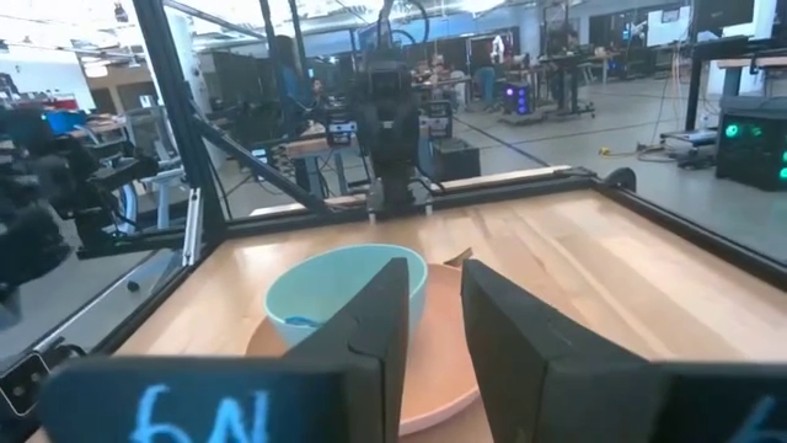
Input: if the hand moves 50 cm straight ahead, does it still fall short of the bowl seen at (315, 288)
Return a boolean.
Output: False
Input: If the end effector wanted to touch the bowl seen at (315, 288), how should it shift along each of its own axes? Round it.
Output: 9 cm to the left / 15 cm down / 26 cm forward.
